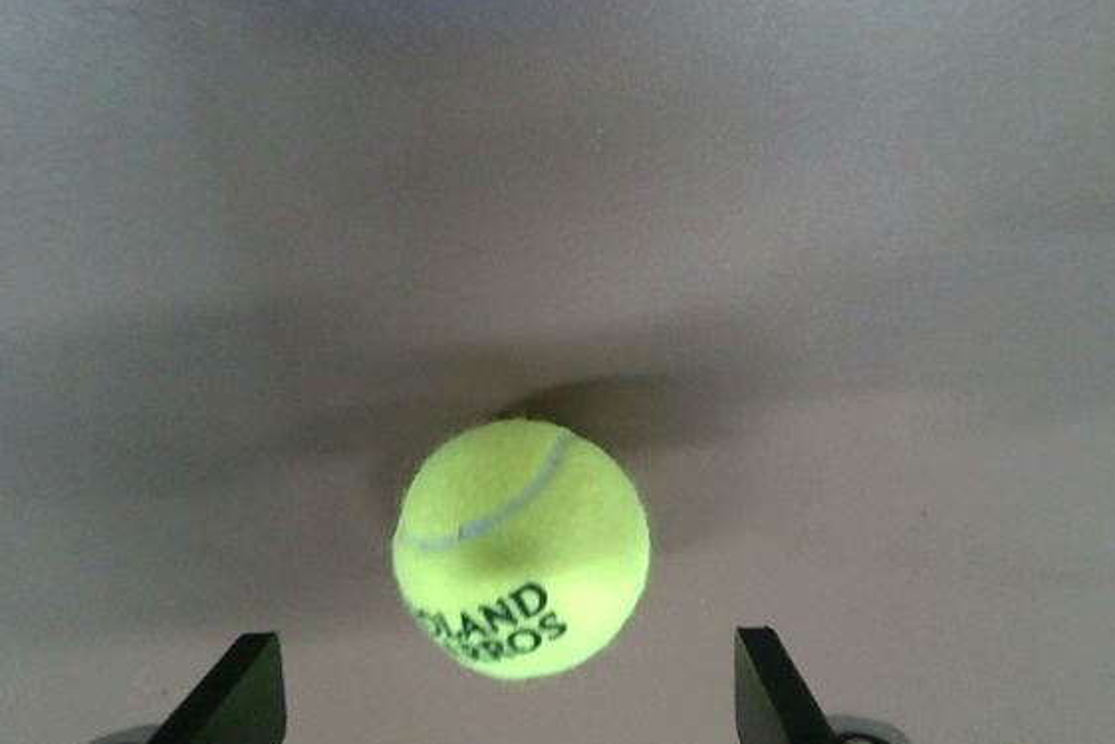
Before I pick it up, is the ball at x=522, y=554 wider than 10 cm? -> nope
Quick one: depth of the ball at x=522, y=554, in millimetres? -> 180
